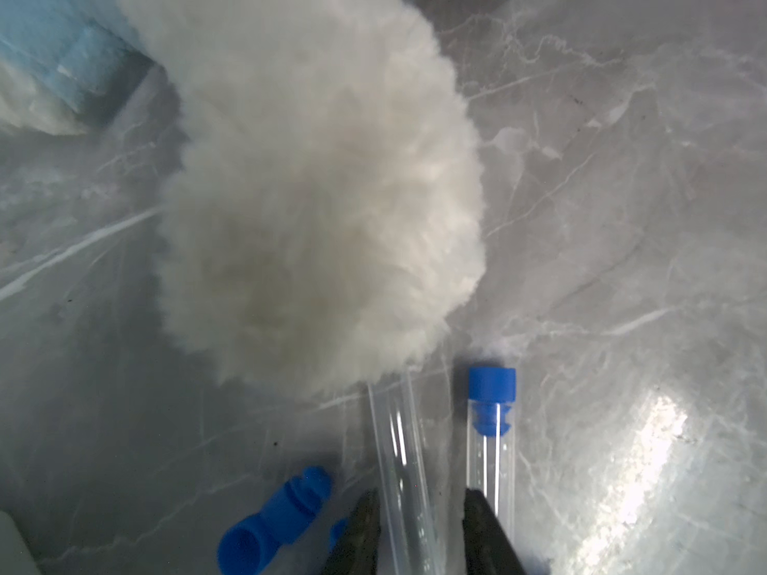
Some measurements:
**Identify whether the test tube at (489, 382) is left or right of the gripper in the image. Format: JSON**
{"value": "right"}

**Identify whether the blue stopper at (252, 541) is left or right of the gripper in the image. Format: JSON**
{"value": "left"}

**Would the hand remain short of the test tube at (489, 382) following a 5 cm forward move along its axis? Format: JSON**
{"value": false}

